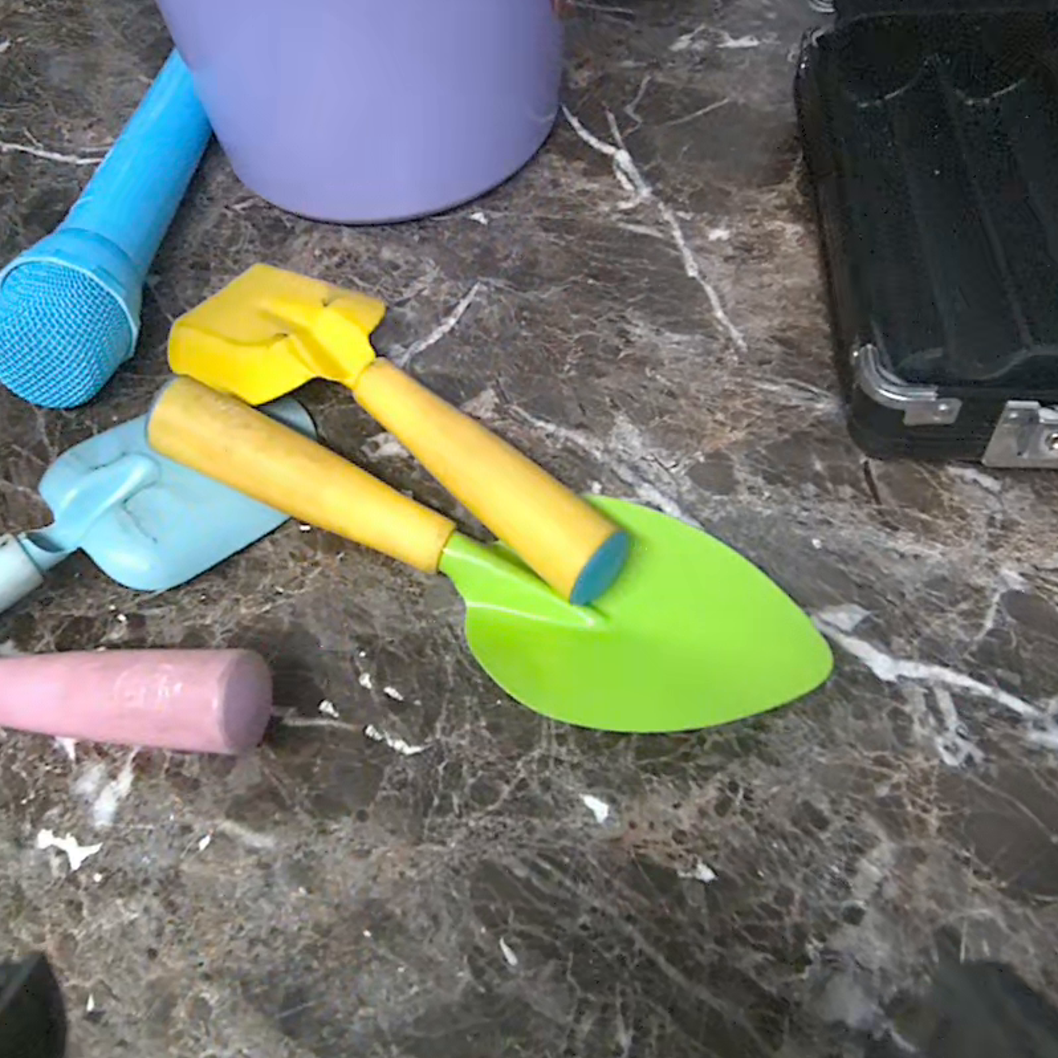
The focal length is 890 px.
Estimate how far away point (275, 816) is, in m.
0.24
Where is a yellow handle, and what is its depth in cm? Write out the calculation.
Pixel: (206, 430)
Opposite edges: (154, 405), (445, 544)
Size in the image = √((445 - 154)² + (544 - 405)²) = 322 px
Physical size ≈ 10.0 cm
Distance from the camera = focal length × physical size / size in the image = 890 × 10.0 / 322 = 27.6 cm
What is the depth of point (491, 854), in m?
0.23
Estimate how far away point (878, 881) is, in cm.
22.0
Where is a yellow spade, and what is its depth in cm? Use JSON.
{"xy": [276, 330], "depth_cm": 31.3}
